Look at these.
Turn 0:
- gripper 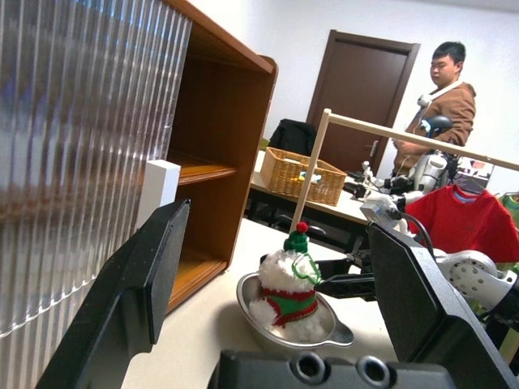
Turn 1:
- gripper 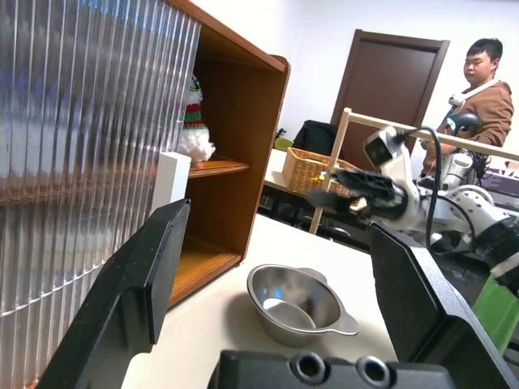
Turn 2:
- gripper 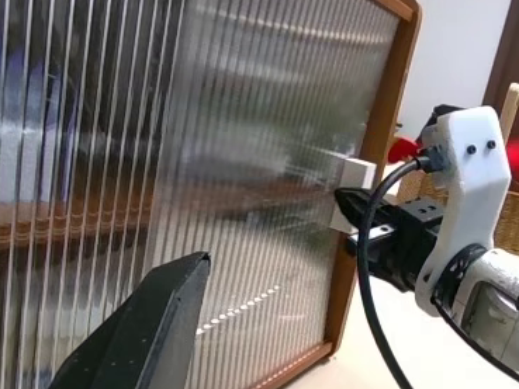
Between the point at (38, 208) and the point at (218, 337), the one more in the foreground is the point at (38, 208).
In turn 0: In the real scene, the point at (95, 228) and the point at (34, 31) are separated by 0.126 metres, point to point.
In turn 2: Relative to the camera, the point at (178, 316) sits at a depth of 0.086 metres.
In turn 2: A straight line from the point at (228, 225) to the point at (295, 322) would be 0.152 metres long.
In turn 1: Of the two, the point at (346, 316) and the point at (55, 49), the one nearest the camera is the point at (55, 49).
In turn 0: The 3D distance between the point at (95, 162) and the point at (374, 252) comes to 0.182 metres.
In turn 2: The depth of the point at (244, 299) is 0.351 metres.
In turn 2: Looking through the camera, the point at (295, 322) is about 0.431 metres away.
